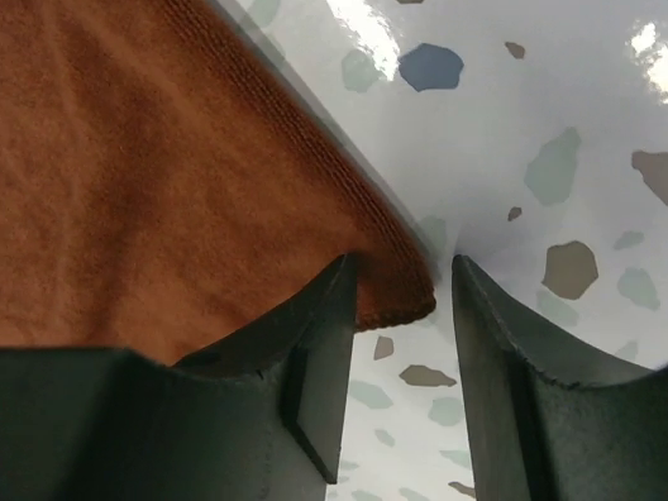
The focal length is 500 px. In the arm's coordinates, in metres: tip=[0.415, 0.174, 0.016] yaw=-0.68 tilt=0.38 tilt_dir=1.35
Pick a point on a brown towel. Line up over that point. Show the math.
Brown towel: pixel (171, 194)
Where the gripper would land: (403, 263)
Error right in the picture ≈ -0.070 m
Error up in the picture ≈ 0.018 m
Picture right, in the arm's axes = (cos(yaw), sin(yaw)) = (cos(-0.68), sin(-0.68)) = (0.778, -0.629)
Picture up, in the arm's axes = (-sin(yaw), cos(yaw)) = (0.629, 0.778)
Move = error right × picture right + error up × picture up = -0.070 × (0.778, -0.629) + 0.018 × (0.629, 0.778) = (-0.043, 0.058) m
Target = tip + move = (0.415, 0.174) + (-0.043, 0.058) = (0.372, 0.232) m
Length of the move = √((-0.043)² + 0.058²) = 0.072 m
Already lined up (within 0.02 m)? 0.072 ≥ 0.02, so no
